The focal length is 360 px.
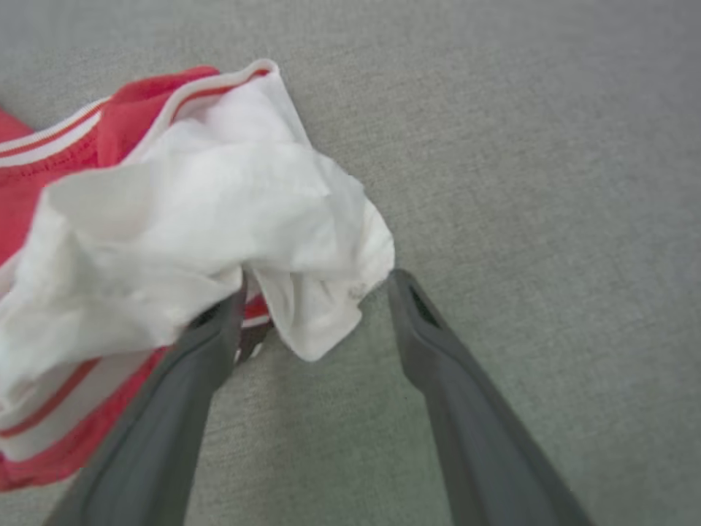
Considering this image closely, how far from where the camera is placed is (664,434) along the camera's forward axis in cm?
11.8

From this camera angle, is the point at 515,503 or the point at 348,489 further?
the point at 348,489

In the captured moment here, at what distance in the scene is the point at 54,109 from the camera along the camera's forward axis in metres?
0.165

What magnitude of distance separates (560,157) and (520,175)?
19mm

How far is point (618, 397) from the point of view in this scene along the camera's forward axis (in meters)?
0.121

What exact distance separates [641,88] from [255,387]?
20.3cm

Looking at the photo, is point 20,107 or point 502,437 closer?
point 502,437

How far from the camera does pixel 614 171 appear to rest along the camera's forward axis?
0.483 feet

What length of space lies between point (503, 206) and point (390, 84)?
7.5cm

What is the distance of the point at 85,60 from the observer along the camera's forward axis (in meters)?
0.177

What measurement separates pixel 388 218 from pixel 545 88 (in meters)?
0.095

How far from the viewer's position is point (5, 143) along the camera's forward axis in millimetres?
129

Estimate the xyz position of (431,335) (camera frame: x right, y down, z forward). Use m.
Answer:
(0.018, 0.017, 0.084)

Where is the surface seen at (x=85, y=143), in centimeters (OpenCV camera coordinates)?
(-11.1, -5.0, 13.5)

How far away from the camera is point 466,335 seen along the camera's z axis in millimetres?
127

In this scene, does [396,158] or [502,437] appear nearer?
[502,437]

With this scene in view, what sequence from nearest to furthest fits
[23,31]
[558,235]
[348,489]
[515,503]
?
[515,503] < [348,489] < [558,235] < [23,31]

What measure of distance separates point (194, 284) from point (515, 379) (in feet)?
0.347

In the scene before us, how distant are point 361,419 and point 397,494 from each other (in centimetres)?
2.5

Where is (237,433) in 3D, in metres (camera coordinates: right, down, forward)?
(-0.040, 0.060, 0.122)

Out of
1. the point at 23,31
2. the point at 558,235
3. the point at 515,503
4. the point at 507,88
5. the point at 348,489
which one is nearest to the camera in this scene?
the point at 515,503

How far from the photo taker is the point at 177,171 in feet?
0.277

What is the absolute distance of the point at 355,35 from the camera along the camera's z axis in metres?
0.174
